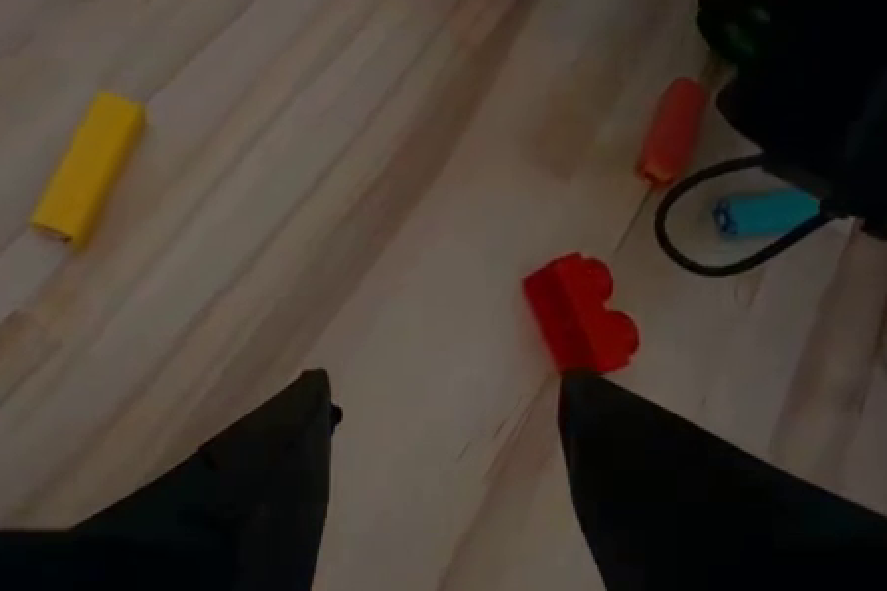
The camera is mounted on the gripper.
teleop here, will the orange-red bar fit between the pads at 20 millimeters open? (Y/N)
N
Estimate the camera's range to the orange-red bar. Reply in plain English.
That's 402 millimeters.
